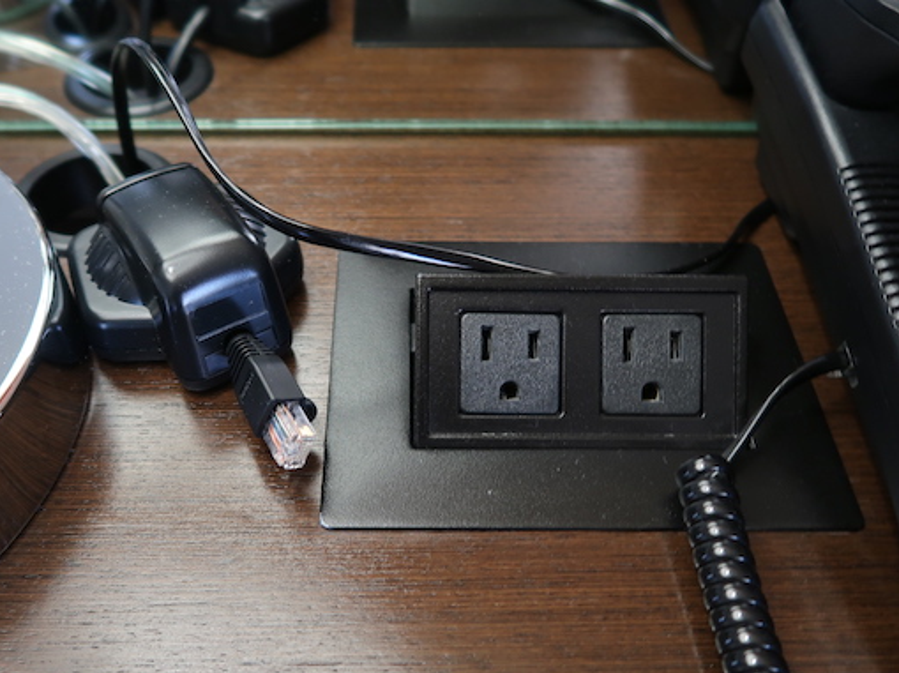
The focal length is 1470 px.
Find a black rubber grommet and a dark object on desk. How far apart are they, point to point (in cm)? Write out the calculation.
Black rubber grommet: at (73, 191), depth ~ 47.7 cm
Dark object on desk: at (555, 477), depth ~ 40.1 cm
Gap across the image ~ 17.4 cm
Depth gap = 47.7 - 40.1 = 7.6 cm
Distance = sqrt(gap across the image**2 + depth gap**2) = sqrt(17.4**2 + 7.6**2) = 19.0 cm
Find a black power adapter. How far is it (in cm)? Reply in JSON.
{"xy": [196, 295], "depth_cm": 39.7}
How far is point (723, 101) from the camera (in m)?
0.510
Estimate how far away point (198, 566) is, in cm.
38.6
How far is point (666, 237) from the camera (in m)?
0.462
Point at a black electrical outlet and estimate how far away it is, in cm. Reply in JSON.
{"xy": [578, 359], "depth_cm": 40.1}
